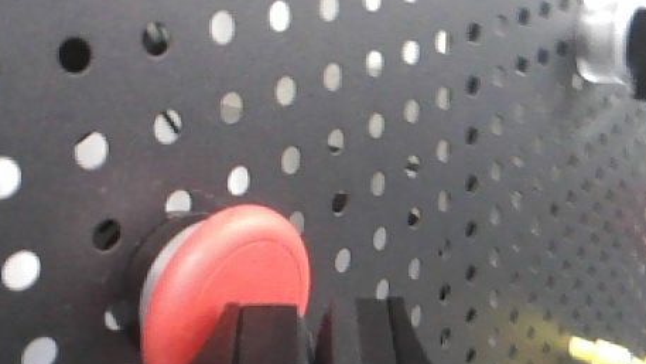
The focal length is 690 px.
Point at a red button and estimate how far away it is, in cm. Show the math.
Location: (222, 279)
Edge pixels: (140, 329), (302, 239)
Apparent size = √((302 - 140)² + (329 - 239)²) = 185 px
Physical size ≈ 3.4 cm
Distance from the camera = focal length · physical size / apparent size = 690 · 3.4 / 185 = 12.7 cm
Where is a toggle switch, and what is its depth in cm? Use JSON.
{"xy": [624, 37], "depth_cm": 25.4}
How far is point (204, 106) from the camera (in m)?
0.14
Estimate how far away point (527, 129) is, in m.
0.25
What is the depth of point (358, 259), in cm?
18.4
